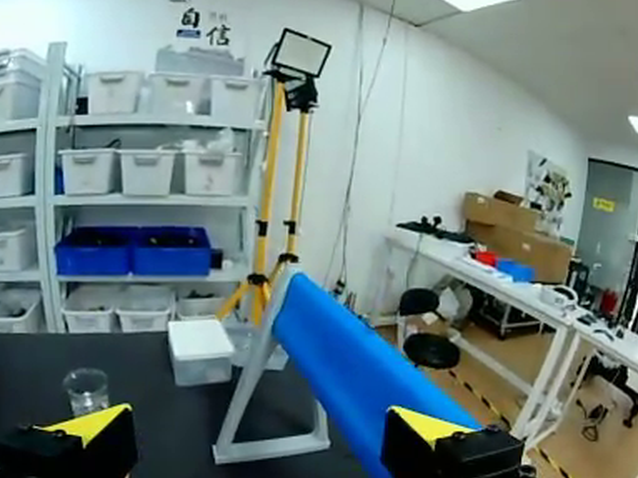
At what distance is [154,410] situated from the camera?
1.476 feet

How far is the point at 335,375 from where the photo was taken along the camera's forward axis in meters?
0.242

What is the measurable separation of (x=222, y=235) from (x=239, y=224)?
0.144 metres

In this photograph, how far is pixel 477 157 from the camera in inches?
127.45

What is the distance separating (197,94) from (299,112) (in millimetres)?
875

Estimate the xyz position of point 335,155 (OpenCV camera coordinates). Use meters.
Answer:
(0.135, -0.626, 2.600)

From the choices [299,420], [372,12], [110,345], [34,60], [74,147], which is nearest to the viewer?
[299,420]

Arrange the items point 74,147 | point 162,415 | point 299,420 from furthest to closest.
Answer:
point 74,147, point 299,420, point 162,415

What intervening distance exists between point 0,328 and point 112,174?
1.054m

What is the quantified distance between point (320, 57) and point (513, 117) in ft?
9.387

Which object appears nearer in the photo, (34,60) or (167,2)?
(34,60)

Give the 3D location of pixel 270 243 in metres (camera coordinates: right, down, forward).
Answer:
(-0.341, 0.034, 2.484)

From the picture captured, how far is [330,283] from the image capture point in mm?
2805

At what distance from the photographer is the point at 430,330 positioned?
216.5 cm

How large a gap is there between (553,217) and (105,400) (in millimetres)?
5139

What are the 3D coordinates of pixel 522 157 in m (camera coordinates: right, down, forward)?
(2.408, -1.018, 3.573)

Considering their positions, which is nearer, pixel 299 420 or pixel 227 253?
pixel 299 420

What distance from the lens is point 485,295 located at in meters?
3.026

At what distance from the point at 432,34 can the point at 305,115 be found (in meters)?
1.835

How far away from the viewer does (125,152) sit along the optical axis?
145.2 cm

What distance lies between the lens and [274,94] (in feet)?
5.557

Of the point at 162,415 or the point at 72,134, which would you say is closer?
the point at 162,415

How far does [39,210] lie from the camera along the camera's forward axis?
1.384 meters
